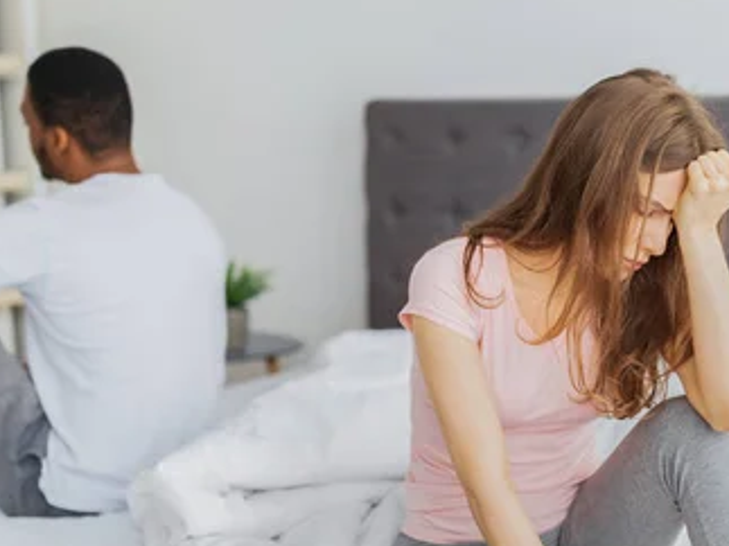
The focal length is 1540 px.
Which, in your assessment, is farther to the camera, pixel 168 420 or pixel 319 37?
pixel 319 37

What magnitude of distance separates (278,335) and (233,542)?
1894 mm

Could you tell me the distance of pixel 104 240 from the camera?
2.41m

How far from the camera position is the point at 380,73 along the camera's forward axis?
3831 millimetres

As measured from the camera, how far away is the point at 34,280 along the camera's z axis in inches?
95.2

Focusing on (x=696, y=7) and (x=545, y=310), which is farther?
(x=696, y=7)

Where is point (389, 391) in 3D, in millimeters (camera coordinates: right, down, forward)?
(40, 193, 2507)

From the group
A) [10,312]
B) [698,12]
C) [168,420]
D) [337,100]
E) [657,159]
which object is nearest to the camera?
[657,159]

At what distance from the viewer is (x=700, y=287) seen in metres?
1.69

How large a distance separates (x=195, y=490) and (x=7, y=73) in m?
2.73

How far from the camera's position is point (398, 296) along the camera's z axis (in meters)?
3.74

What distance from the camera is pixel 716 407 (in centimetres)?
164

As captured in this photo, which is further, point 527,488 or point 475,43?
point 475,43

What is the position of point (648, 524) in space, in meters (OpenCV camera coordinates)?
(0.32, 0.28, 1.70)

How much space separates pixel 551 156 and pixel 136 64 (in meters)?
2.83

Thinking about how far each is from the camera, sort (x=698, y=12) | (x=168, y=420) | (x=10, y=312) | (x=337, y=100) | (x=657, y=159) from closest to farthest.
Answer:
(x=657, y=159), (x=168, y=420), (x=698, y=12), (x=337, y=100), (x=10, y=312)

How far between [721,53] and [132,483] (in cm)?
166

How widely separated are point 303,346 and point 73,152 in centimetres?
133

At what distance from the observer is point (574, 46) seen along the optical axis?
345 centimetres

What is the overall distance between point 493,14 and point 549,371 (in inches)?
77.3

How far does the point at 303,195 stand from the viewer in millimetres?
4039

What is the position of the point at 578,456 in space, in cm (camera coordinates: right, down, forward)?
(26, 22, 186)

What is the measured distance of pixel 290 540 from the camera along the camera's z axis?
7.01ft
